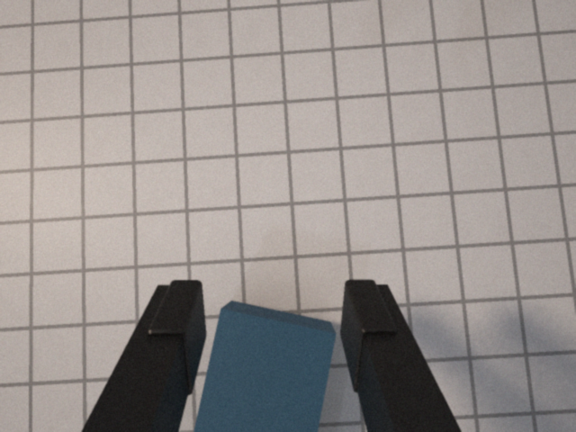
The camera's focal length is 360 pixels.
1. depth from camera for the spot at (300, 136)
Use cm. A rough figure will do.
20
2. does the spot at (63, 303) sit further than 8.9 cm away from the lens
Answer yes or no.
yes
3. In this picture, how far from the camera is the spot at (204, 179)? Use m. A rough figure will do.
0.20
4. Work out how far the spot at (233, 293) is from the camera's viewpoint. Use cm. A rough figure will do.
20
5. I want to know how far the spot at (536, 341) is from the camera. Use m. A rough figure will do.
0.19
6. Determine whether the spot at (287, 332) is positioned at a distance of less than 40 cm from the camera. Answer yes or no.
yes
